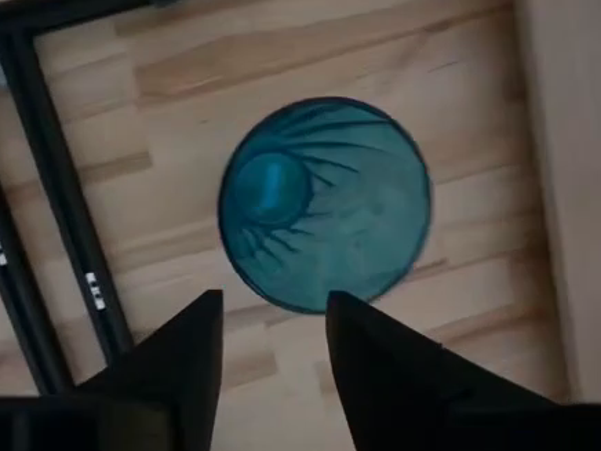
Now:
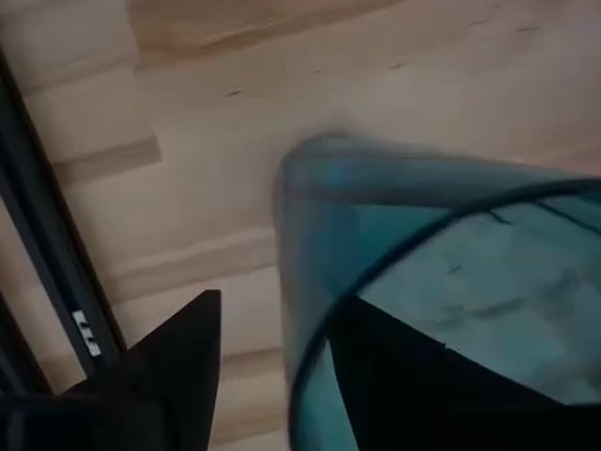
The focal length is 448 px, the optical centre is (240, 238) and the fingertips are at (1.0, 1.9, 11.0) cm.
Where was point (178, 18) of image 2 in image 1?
[166, 75]
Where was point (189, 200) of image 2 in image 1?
[172, 195]
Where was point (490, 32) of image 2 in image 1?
[366, 83]
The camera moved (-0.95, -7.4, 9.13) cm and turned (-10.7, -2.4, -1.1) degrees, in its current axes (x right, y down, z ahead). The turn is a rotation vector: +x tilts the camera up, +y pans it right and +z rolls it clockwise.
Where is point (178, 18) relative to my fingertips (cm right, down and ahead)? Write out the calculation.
Match in image 1: (166, 75)
Lens distortion: small
Without the rotation = (166, 75) rotated by (10.7, 2.4, 1.1) degrees = (184, -28)
Shift in y = -28 - 18 = -46 px
Pixels from centre = -28 - 238 = -266 px
Depth = (focal length * move down - pixels from centre * move ahead) / shift = (448 * (-7.4) - (-266) * 9.13) / (-46) = (-3315.2 - (-2428.58)) / (-46) = -886.62 / (-46) = 19.3 cm
Right of the camera = (x - centre x) * depth / focal length = (178 - 240) * 19.3 / 448 = -2.7 cm
Down from the camera = (y - centre y) * depth / focal length = (18 - 238) * 19.3 / 448 = -9.5 cm
Offset = (right, down, depth) - fingertips = (-2.7, -9.5, 19.3) - (1.0, 1.9, 11.0) = (-3.7, -11.4, 8.3) cm
Between the fingers? no
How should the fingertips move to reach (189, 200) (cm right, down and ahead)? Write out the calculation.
Match in image 1: (172, 195)
Lens distortion: small
Without the rotation = (172, 195) rotated by (10.7, 2.4, 1.1) degrees = (191, 107)
Shift in y = 107 - 200 = -93 px
Pixels from centre = 107 - 238 = -131 px
Depth = (focal length * move down - pixels from centre * move ahead) / shift = (448 * (-7.4) - (-131) * 9.13) / (-93) = (-3315.2 - (-1196.03)) / (-93) = -2119.17 / (-93) = 22.8 cm
Right of the camera = (x - centre x) * depth / focal length = (189 - 240) * 22.8 / 448 = -2.6 cm
Down from the camera = (y - centre y) * depth / focal length = (200 - 238) * 22.8 / 448 = -1.9 cm
Offset = (right, down, depth) - fingertips = (-2.6, -1.9, 22.8) - (1.0, 1.9, 11.0) = (-3.6, -3.8, 11.8) cm
Between the fingers? no
